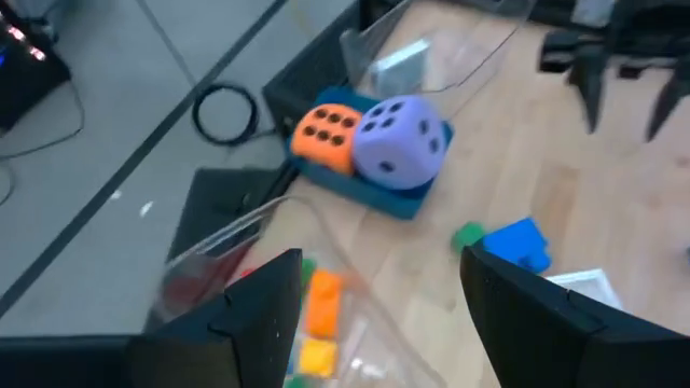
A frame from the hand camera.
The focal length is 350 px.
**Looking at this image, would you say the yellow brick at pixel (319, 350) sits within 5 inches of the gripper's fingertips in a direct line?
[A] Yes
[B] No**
B

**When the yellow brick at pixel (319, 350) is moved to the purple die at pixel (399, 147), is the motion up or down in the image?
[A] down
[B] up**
B

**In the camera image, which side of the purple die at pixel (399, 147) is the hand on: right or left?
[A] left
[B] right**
A

